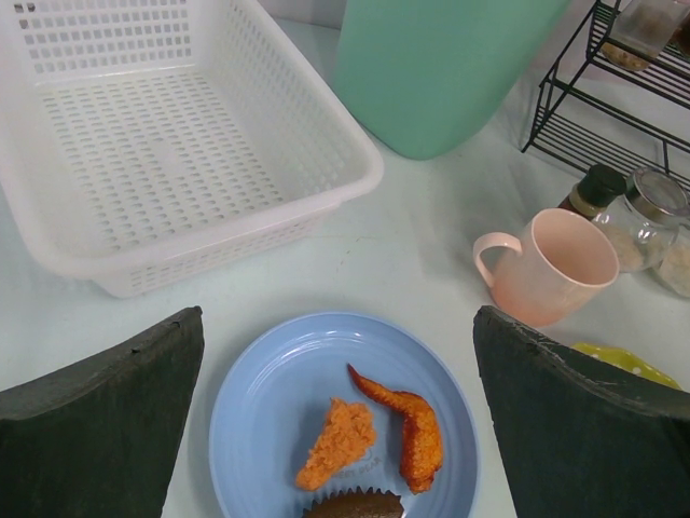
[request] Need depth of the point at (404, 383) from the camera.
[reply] 384 mm
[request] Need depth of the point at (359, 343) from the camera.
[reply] 392 mm
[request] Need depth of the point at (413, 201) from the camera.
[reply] 523 mm
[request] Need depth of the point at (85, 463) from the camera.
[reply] 81 mm
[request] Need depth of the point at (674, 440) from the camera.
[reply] 60 mm
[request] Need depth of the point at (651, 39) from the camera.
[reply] 587 mm
